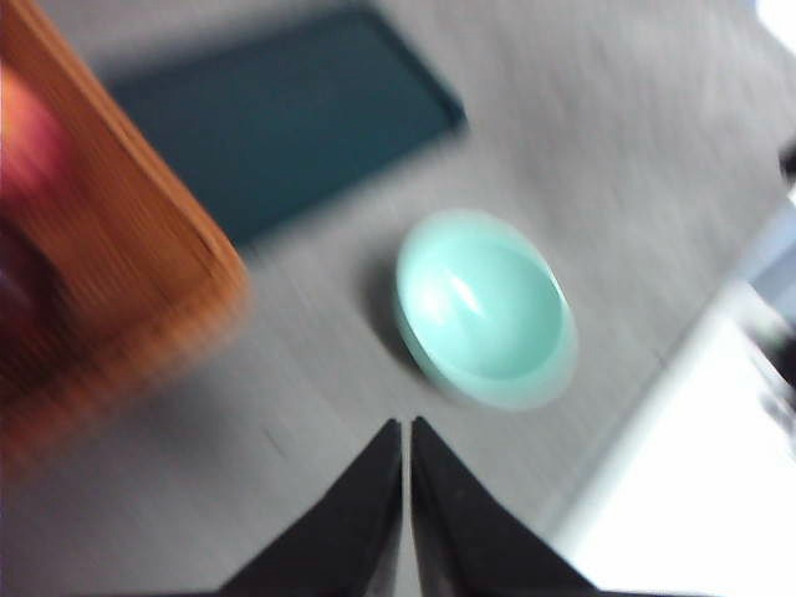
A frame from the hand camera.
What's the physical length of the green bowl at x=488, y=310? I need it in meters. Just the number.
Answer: 0.169
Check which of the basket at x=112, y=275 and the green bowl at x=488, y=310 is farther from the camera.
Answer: green bowl
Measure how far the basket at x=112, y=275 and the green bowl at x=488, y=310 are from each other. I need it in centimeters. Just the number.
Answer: 25.6
